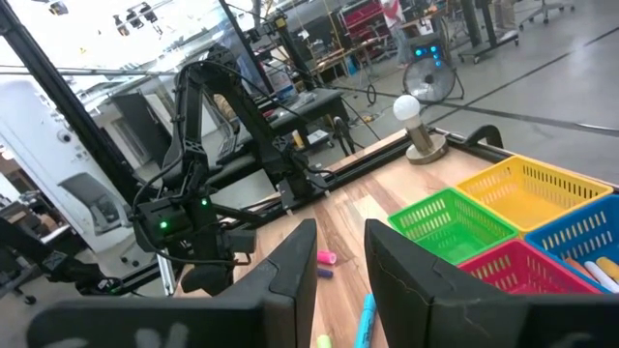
How far away along the pointing direction is the blue basket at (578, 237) from the gripper fingertips?
(A) 12.0 cm
(B) 20.7 cm
B
what's the in-plane offset to the blue basket from the tool tip's line
(A) 29.0 cm right; 13.2 cm down
(B) 29.0 cm left; 13.2 cm down
(C) 29.0 cm right; 13.2 cm up
(D) 29.0 cm left; 13.2 cm up
A
